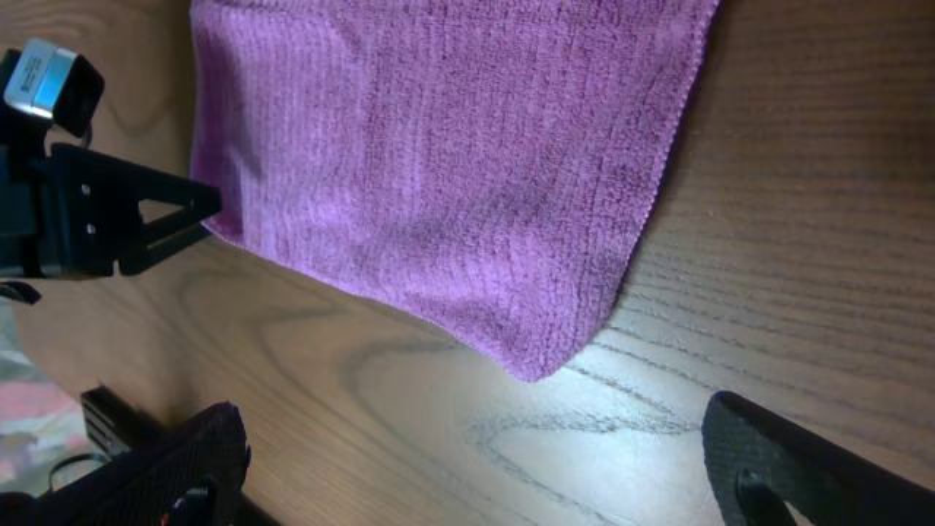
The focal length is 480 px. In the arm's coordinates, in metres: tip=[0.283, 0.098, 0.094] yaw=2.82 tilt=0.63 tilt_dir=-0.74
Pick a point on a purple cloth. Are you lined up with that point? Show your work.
Purple cloth: at (433, 133)
Going straight down, the gripper lands at: (620, 308)
Error right in the picture ≈ -0.087 m
Error up in the picture ≈ 0.069 m
Picture right, in the arm's axes = (cos(yaw), sin(yaw)) = (cos(2.82), sin(2.82)) = (-0.949, 0.316)
Picture up, in the arm's axes = (-sin(yaw), cos(yaw)) = (-0.316, -0.949)
Move = error right × picture right + error up × picture up = -0.087 × (-0.949, 0.316) + 0.069 × (-0.316, -0.949) = (0.061, -0.093) m
New position = tip + move = (0.283, 0.098) + (0.061, -0.093) = (0.344, 0.005) m
Distance to move = √(0.061² + (-0.093)²) = 0.111 m
Lined up (within 0.02 m)? 0.111 ≥ 0.02, so no
